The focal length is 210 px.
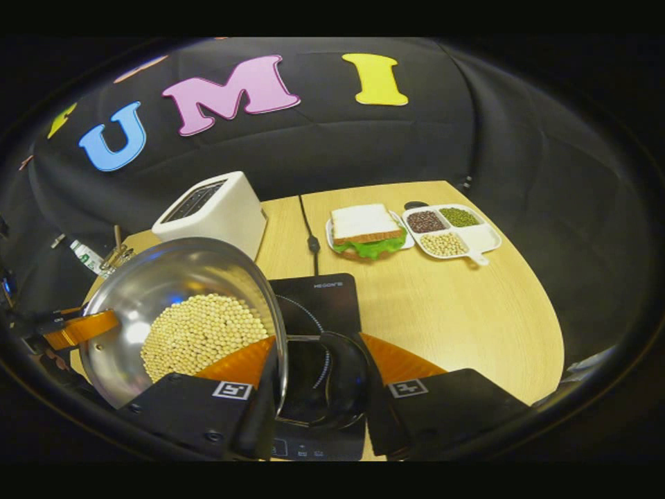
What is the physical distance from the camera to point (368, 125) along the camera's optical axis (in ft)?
1.59

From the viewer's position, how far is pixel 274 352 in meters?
0.10

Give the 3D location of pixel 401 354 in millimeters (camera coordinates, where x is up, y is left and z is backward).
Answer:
(-66, -41, -99)

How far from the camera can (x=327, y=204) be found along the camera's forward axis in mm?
464

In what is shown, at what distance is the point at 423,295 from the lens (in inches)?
10.19

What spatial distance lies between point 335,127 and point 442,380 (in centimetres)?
62.2

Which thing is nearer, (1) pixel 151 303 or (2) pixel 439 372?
(2) pixel 439 372

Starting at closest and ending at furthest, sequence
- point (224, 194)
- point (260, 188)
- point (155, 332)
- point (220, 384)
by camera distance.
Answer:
point (220, 384)
point (155, 332)
point (224, 194)
point (260, 188)

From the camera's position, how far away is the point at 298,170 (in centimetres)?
58.3

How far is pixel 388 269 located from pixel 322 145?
0.45 m

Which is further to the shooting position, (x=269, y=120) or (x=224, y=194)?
(x=269, y=120)

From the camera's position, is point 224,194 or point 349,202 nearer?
point 224,194

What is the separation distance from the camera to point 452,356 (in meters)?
0.18

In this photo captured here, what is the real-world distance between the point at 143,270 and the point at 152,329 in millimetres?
84

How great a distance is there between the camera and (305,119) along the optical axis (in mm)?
457

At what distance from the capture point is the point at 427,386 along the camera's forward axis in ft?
0.19

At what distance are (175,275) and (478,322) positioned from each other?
0.39m

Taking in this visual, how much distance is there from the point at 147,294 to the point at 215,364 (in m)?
0.19

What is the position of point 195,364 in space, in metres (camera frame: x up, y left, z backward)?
(-0.121, 0.127, -0.133)

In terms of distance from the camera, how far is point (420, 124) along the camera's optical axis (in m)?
0.47

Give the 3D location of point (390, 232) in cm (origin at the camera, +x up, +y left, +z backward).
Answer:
(3.0, -8.8, -31.1)

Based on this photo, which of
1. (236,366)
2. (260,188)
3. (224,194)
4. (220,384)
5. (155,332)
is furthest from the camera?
(260,188)

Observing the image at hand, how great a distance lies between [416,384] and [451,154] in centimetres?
78.0
